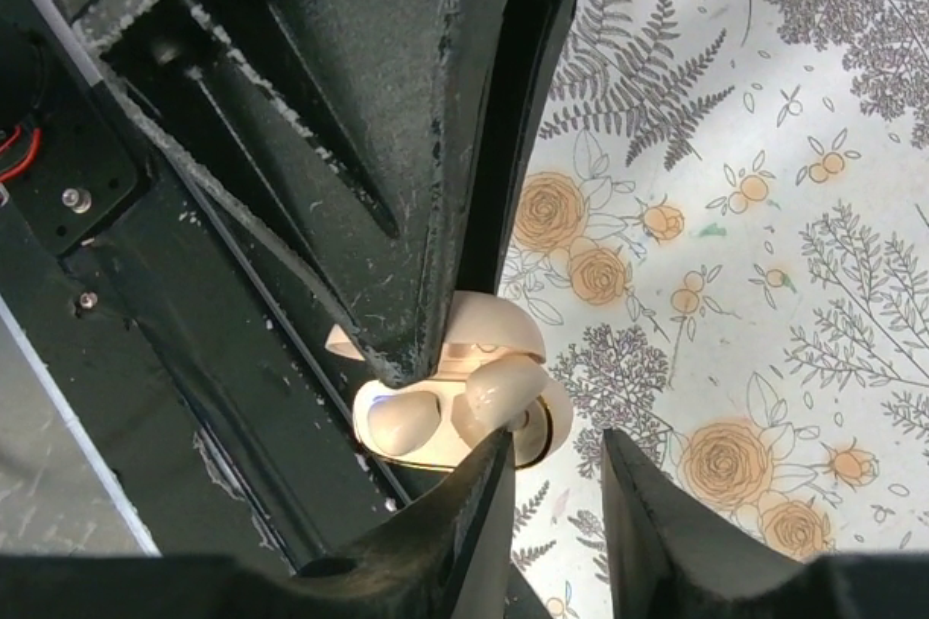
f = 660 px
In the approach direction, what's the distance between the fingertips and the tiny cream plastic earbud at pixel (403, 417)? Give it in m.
0.008 m.
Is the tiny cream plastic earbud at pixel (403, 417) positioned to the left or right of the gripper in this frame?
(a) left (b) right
(a)
